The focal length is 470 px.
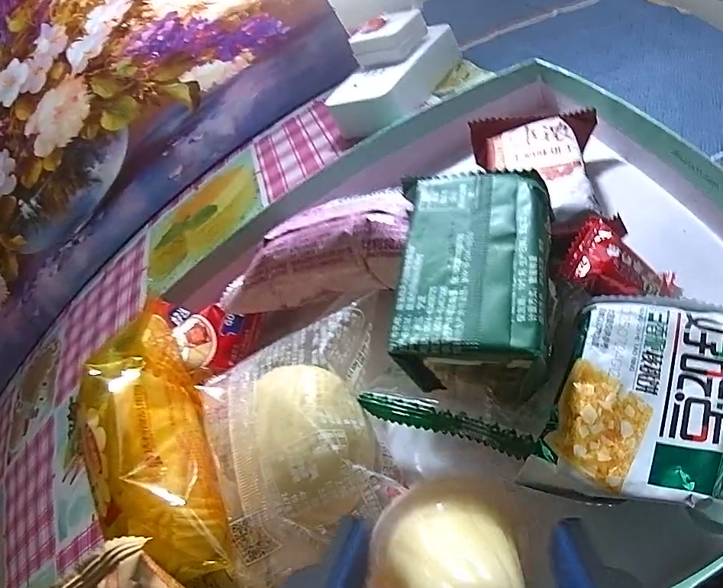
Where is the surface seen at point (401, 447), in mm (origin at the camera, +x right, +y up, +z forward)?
(13, -53, 156)

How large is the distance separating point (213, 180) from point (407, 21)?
7.80 inches

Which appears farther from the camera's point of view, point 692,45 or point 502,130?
point 692,45

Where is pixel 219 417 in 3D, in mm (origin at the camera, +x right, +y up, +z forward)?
(-49, -39, 150)

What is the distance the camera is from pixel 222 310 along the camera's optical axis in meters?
0.221

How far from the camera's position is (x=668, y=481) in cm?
8.7

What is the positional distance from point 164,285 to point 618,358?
29.5 centimetres

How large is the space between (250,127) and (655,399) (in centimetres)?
37.5

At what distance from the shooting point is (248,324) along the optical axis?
218 mm

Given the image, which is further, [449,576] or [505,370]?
[505,370]

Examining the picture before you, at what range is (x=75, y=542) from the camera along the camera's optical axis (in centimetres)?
23.0

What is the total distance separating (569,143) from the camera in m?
0.174

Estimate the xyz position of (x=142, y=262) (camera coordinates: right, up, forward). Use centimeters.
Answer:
(-18.3, 3.5, 36.3)

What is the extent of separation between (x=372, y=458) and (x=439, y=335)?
4.5 centimetres

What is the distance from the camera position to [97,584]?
0.102m

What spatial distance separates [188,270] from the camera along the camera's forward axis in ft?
0.808

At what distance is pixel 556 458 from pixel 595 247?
7.3cm

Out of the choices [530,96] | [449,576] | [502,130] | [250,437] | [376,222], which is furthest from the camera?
[530,96]

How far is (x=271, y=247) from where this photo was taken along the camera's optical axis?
0.640ft

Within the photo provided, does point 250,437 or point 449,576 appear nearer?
point 449,576

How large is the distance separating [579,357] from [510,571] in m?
0.061

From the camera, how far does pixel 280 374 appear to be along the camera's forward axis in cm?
14.6

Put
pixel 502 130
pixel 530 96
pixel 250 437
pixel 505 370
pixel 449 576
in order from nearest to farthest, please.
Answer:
1. pixel 449 576
2. pixel 505 370
3. pixel 250 437
4. pixel 502 130
5. pixel 530 96
